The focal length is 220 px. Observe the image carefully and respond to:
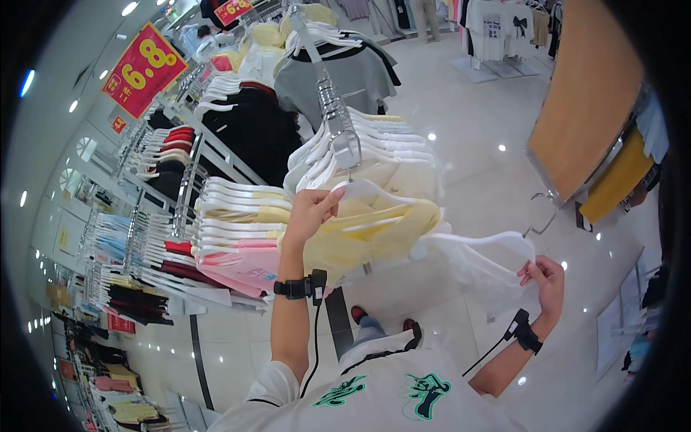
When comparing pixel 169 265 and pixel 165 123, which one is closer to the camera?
pixel 169 265

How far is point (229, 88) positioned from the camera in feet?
2.24

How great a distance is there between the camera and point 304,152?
593 millimetres

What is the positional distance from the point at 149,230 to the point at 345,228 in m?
0.82

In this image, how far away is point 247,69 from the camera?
4.150 feet

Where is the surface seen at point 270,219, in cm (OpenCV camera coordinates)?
(-20.0, 2.1, 61.5)

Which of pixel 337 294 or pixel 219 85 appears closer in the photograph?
pixel 219 85

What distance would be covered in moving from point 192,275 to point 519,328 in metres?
0.98

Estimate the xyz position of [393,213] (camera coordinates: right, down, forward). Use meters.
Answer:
(0.115, 0.002, 0.461)

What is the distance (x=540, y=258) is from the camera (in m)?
0.27

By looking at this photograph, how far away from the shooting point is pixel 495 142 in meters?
2.45

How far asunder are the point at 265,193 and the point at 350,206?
0.861 feet

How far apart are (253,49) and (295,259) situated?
5.247 feet

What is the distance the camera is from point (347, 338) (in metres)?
1.29

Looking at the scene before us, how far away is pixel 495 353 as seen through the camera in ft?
0.98

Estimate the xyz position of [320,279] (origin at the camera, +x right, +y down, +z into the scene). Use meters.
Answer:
(-0.036, 0.127, 0.405)

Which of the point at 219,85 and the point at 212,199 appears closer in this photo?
the point at 212,199

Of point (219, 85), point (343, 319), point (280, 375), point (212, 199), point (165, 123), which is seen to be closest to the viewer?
point (280, 375)

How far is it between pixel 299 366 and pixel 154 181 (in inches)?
37.13

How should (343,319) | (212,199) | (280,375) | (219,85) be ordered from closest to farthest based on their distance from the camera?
(280,375), (212,199), (219,85), (343,319)

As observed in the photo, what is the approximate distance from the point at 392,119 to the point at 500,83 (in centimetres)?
214.0

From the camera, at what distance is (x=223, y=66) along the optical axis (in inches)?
54.45

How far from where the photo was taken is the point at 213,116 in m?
0.69
